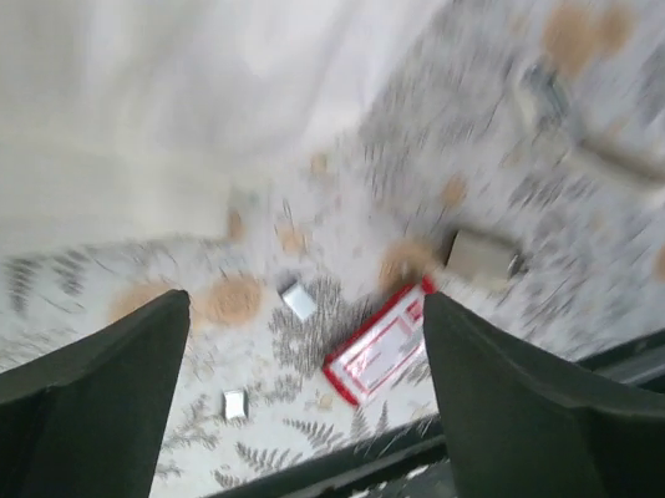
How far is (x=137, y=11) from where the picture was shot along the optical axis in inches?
6.55

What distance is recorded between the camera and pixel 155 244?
223 millimetres

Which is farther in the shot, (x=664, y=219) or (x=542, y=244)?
(x=664, y=219)

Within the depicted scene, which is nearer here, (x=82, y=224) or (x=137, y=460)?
(x=137, y=460)

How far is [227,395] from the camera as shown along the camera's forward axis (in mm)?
260

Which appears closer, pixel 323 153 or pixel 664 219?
pixel 323 153

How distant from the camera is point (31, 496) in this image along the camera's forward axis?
0.067m

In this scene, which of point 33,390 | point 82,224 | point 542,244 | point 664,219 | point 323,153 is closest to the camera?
point 33,390

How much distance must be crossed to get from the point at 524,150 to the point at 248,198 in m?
0.180

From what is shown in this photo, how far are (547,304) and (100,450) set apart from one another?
13.04 inches

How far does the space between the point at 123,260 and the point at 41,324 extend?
0.045 meters

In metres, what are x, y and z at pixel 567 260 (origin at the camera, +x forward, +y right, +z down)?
(0.350, 0.167, 0.008)

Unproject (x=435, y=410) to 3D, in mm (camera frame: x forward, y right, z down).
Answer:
(332, 70, 110)

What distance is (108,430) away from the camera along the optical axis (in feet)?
0.302

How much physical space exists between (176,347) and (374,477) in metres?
0.238

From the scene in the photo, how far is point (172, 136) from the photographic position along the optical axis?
0.575ft

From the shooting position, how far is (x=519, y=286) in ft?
1.102

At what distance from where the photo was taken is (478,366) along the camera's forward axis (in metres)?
0.102

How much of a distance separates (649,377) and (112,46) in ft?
1.560

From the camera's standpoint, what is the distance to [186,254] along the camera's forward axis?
231 millimetres

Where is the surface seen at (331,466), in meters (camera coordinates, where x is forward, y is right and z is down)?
(0.310, -0.001, 0.138)

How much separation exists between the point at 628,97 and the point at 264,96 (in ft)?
0.902

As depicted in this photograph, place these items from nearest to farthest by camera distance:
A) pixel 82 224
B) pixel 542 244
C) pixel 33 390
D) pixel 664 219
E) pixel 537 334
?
1. pixel 33 390
2. pixel 82 224
3. pixel 542 244
4. pixel 537 334
5. pixel 664 219
